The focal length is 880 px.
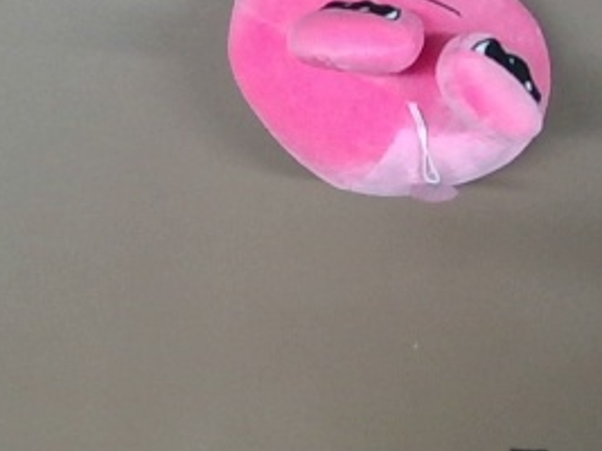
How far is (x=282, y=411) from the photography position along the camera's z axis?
2.138 feet

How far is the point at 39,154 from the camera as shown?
60.6 centimetres

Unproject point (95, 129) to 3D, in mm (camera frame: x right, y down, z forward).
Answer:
(-140, -66, 596)

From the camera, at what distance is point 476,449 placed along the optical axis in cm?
64.6

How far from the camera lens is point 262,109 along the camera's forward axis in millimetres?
482

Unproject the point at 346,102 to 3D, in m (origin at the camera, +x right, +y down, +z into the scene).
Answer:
(0.023, -0.063, 0.441)

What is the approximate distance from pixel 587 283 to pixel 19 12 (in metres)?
0.424

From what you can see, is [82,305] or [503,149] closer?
[503,149]

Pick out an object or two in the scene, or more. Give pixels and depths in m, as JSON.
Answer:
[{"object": "pink toy", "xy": [388, 62], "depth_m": 0.388}]

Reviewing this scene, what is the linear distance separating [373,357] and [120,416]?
0.197m

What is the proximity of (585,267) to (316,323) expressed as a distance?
0.620 feet

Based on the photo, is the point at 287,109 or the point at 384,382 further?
the point at 384,382

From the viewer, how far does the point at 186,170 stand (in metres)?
0.599

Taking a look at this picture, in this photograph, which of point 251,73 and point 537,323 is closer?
point 251,73

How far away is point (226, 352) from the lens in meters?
0.641

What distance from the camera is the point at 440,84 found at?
40.4 centimetres

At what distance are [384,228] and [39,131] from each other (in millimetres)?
246

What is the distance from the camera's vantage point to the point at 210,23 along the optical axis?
56.5cm
